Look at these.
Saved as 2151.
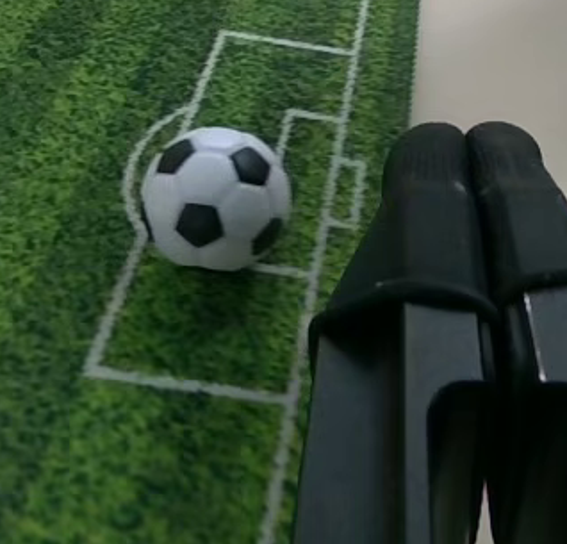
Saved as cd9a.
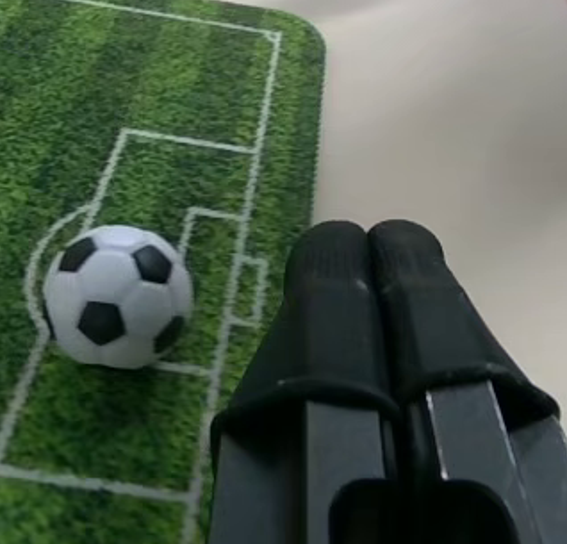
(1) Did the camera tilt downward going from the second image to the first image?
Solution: yes
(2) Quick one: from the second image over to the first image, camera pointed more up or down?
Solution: down
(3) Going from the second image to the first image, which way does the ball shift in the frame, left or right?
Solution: right
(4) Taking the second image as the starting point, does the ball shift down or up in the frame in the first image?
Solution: up
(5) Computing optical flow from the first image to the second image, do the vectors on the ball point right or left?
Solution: left
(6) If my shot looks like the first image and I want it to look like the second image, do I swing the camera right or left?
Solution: right
